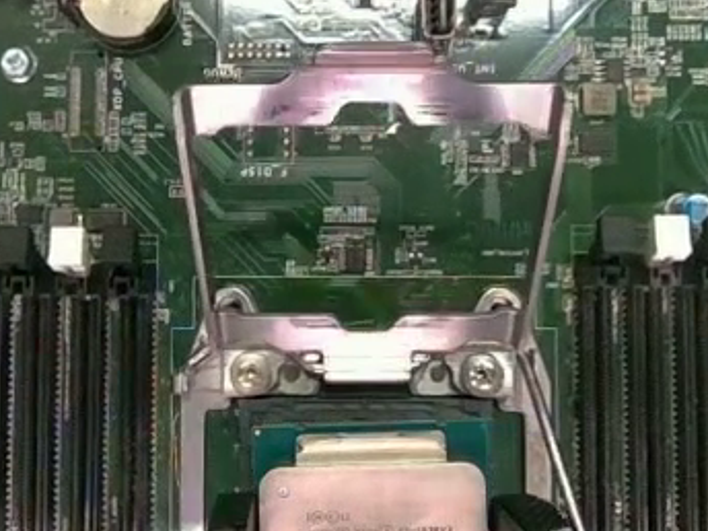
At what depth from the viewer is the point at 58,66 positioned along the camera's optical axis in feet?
0.560

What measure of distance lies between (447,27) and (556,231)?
4.8 centimetres

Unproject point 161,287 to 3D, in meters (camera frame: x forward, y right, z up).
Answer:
(0.171, -0.040, -0.004)

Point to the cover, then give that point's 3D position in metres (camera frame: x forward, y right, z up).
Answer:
(373, 85), at (0.172, 0.004, 0.038)

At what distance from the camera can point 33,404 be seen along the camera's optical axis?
16.8 centimetres

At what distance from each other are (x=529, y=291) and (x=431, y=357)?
0.99 inches

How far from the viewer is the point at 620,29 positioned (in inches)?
6.81

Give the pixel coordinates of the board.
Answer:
(661, 19)

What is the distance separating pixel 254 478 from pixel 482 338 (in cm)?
5.3

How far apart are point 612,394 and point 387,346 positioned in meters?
0.047

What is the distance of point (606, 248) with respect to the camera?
15.4 cm

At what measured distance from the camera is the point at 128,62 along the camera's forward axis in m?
0.171

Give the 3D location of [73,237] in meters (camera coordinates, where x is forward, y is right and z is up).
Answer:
(0.153, -0.053, 0.005)

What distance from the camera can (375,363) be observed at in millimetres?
166

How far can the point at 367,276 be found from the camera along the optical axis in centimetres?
17.2

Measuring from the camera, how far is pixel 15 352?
0.551ft
